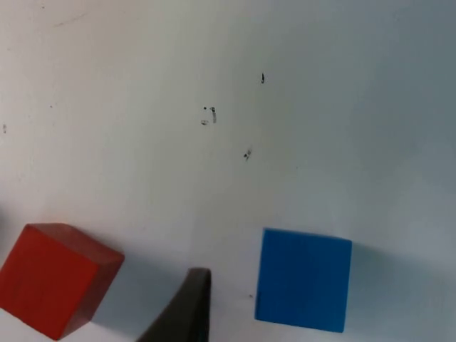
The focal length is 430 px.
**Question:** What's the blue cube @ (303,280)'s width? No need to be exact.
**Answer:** 5 centimeters

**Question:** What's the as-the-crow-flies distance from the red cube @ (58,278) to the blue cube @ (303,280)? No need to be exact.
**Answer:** 14 centimeters

